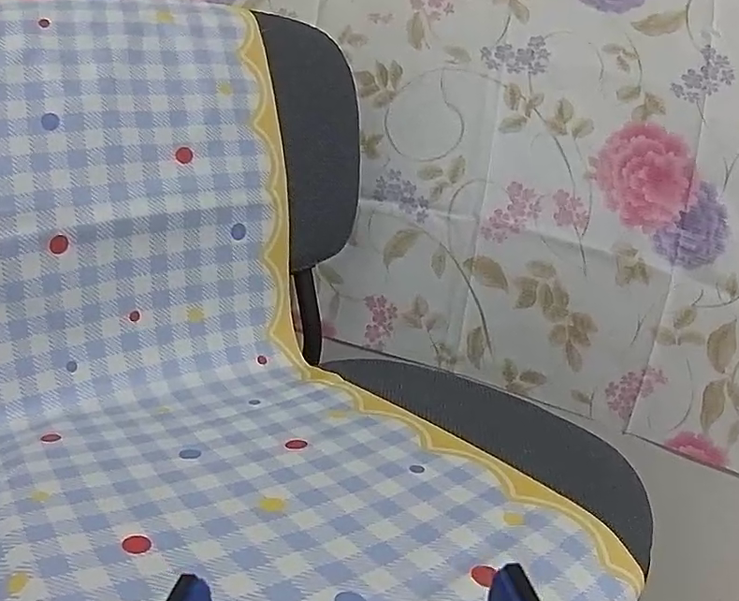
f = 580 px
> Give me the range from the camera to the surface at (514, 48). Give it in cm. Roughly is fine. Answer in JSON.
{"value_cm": 58}
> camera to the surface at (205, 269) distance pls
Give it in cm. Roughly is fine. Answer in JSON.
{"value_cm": 48}
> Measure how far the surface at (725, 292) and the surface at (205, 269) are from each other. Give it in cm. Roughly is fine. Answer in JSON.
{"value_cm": 50}
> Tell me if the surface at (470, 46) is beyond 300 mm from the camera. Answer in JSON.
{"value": true}
